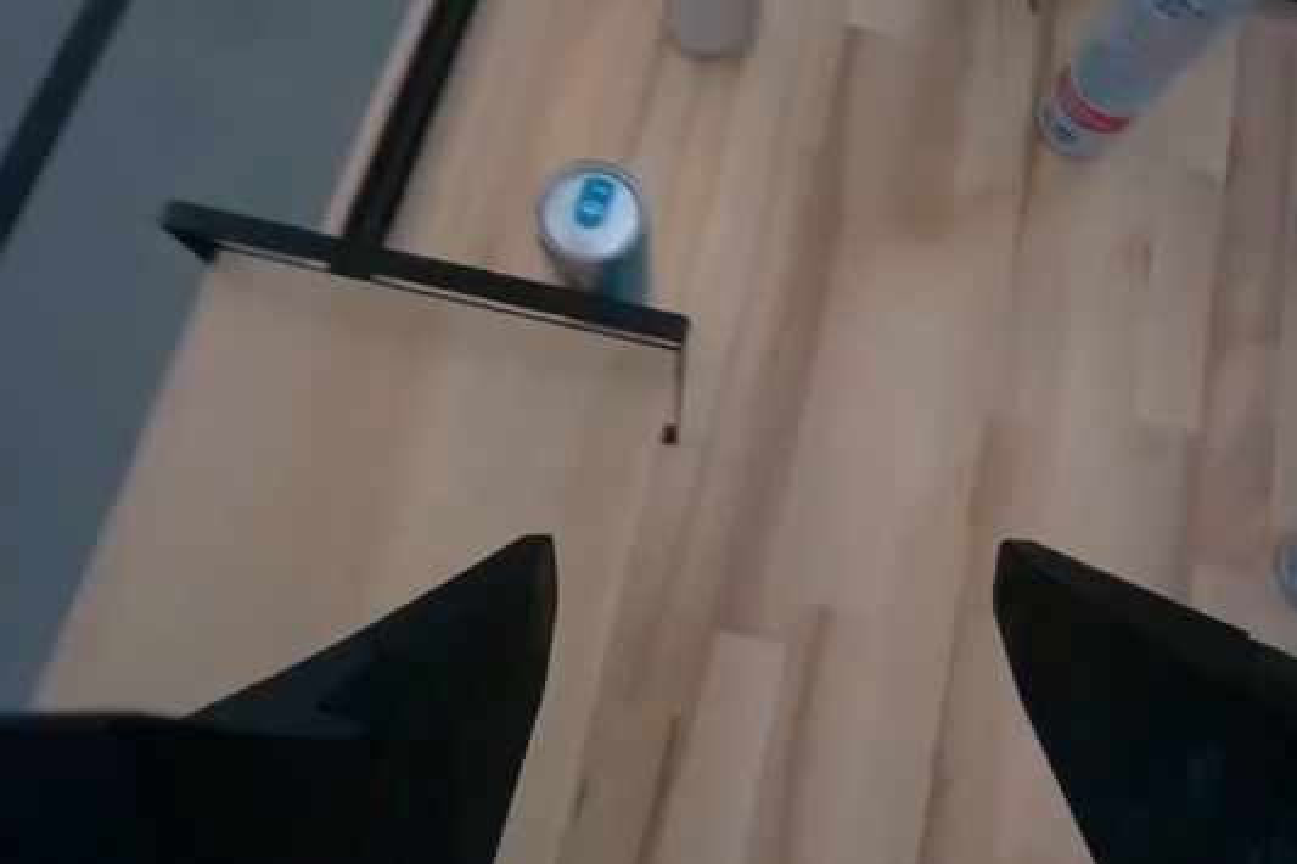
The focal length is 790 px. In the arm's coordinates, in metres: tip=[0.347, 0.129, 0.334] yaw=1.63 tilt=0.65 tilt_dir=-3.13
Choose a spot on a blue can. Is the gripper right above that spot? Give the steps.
Blue can: pixel (590, 212)
Spot straight below the gripper: (724, 667)
Error right in the picture ≈ -0.065 m
Error up in the picture ≈ 0.191 m
Picture right, in the arm's axes = (cos(yaw), sin(yaw)) = (cos(1.63), sin(1.63)) = (-0.059, 0.998)
Picture up, in the arm's axes = (-sin(yaw), cos(yaw)) = (-0.998, -0.059)
Move = error right × picture right + error up × picture up = -0.065 × (-0.059, 0.998) + 0.191 × (-0.998, -0.059) = (-0.187, -0.076) m
Goal = tip + move = (0.347, 0.129) + (-0.187, -0.076) = (0.160, 0.053) m
Distance to move = √((-0.187)² + (-0.076)²) = 0.202 m
Lined up (within 0.02 m)? 0.202 ≥ 0.02, so no
